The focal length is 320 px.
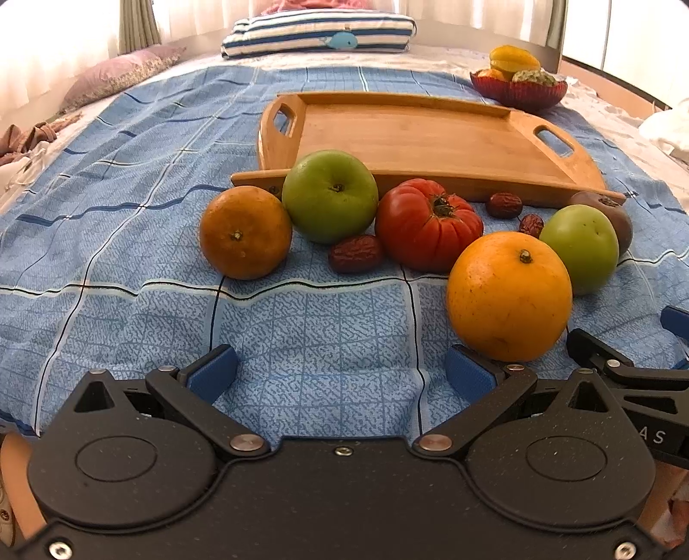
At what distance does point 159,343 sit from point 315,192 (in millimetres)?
117

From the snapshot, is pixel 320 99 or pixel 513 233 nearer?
pixel 513 233

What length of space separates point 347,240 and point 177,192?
6.73 inches

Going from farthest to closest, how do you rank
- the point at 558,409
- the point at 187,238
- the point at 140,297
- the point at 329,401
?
the point at 187,238 > the point at 140,297 > the point at 329,401 > the point at 558,409

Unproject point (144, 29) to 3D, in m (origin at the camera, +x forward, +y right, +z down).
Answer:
(1.042, -1.024, -1.239)

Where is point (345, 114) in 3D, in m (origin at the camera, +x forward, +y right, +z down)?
(0.372, 0.002, -0.198)

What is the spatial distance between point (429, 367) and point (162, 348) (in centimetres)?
13.0

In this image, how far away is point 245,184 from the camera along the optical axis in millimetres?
224

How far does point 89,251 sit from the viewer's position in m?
0.18

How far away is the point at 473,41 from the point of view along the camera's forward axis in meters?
1.28

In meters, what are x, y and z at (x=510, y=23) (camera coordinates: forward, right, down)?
(1.166, 0.901, -1.339)

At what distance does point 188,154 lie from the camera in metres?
0.30

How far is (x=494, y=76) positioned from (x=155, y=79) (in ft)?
3.89

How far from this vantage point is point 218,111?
40.2 centimetres

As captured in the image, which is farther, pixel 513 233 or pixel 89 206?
pixel 89 206

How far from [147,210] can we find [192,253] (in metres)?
0.09

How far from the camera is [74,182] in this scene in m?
0.28

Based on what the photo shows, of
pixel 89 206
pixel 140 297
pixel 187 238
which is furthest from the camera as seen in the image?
pixel 89 206

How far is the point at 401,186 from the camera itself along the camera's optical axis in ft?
0.61

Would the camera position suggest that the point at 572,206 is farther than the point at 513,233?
Yes

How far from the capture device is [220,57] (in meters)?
1.07

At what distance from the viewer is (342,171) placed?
18.0 centimetres

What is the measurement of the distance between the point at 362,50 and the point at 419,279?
1.10 meters
